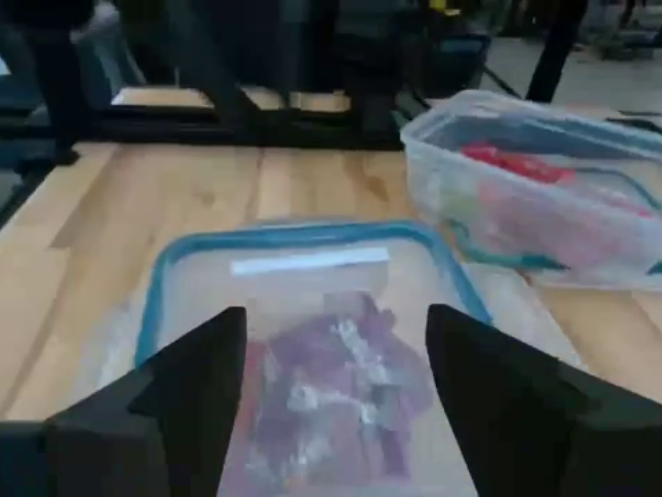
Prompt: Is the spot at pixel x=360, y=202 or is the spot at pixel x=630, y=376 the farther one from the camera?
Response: The spot at pixel x=360, y=202

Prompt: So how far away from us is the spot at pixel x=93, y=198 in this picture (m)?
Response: 0.433 m

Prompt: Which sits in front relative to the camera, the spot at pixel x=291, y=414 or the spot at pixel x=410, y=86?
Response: The spot at pixel x=291, y=414

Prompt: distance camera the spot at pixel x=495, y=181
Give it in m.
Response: 0.363 m

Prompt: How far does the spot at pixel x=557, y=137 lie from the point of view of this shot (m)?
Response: 0.504 m

